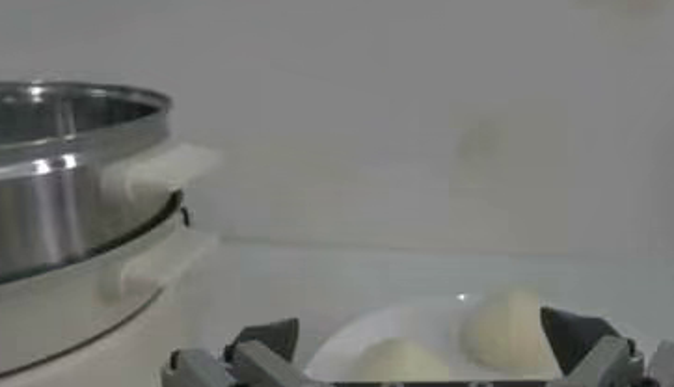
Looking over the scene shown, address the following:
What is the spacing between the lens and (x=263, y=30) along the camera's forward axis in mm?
716

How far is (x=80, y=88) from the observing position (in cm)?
55.9

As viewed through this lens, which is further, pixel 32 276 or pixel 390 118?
pixel 390 118

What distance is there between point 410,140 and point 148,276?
15.70 inches

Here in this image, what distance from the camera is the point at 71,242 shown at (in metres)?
0.375

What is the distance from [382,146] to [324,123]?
74mm

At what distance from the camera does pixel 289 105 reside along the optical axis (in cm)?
73.9

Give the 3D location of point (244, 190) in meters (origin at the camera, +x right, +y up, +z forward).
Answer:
(-0.112, 0.004, 0.782)

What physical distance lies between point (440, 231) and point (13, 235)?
0.510 meters

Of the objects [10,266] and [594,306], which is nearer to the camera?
[10,266]

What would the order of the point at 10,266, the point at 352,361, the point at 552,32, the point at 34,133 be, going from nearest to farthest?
1. the point at 10,266
2. the point at 352,361
3. the point at 34,133
4. the point at 552,32

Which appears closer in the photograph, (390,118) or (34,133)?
(34,133)

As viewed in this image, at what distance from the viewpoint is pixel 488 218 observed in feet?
2.447

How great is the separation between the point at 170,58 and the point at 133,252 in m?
0.388

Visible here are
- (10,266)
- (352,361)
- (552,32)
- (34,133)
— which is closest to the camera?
(10,266)

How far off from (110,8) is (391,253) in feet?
1.423

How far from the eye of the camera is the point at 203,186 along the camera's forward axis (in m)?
0.788

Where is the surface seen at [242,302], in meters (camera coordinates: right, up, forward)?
(-0.093, -0.109, 0.637)

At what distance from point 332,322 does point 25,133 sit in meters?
0.325

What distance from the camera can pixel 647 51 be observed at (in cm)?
64.6

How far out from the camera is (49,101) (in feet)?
1.862

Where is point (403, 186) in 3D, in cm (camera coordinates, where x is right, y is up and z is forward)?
(8.2, 0.8, 74.9)

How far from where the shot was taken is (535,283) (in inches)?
25.99
